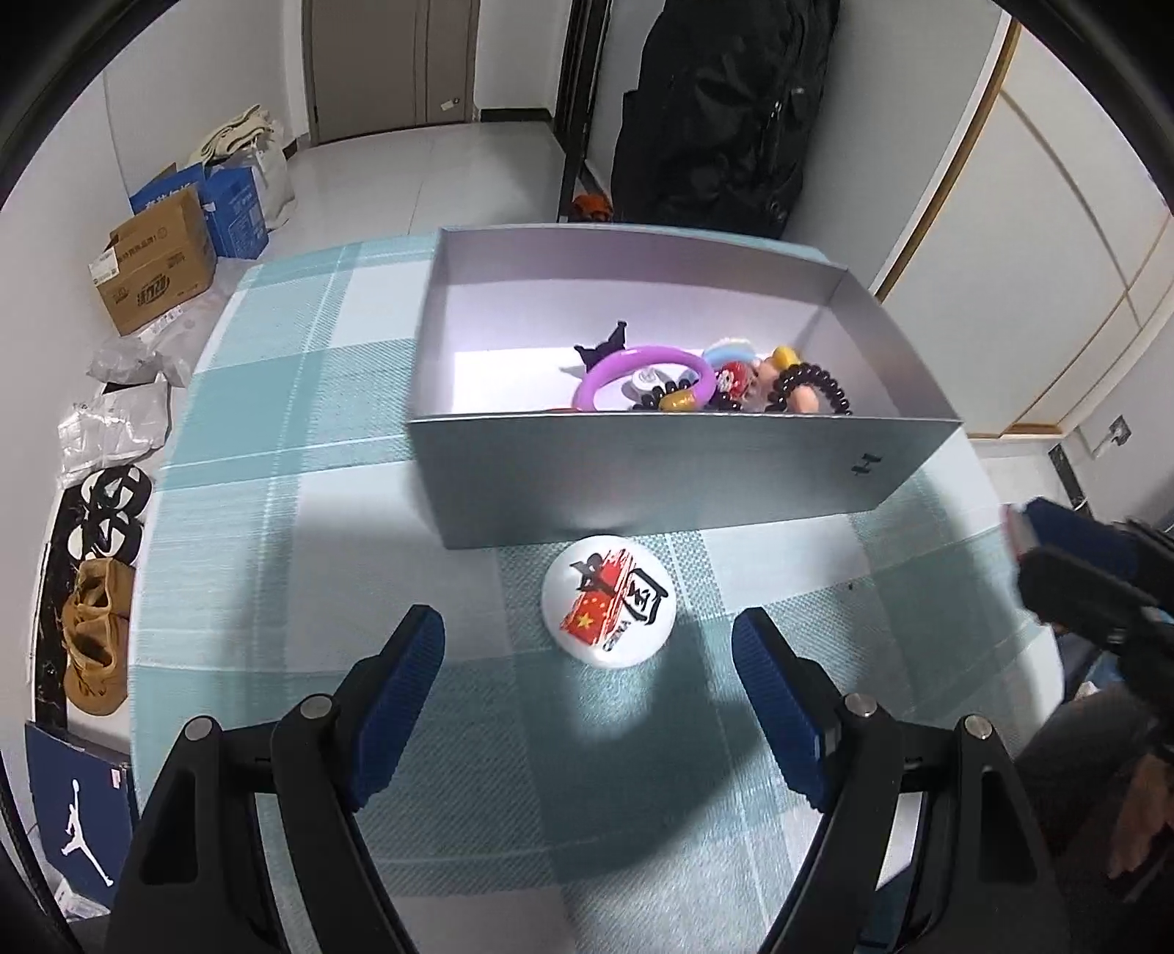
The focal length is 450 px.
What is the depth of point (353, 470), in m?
0.15
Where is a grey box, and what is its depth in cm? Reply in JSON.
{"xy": [511, 468], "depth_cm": 11.0}
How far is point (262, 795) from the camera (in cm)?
9.0
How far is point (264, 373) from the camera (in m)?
0.17
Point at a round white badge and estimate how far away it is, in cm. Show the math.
Pixel: (609, 597)
Edges: (541, 602), (676, 602)
Size in pixels = 676 - 541 = 135 px
True size ≈ 4.2 cm
Distance from the camera = focal length * true size / size in pixels = 450 * 4.2 / 135 = 14.0 cm
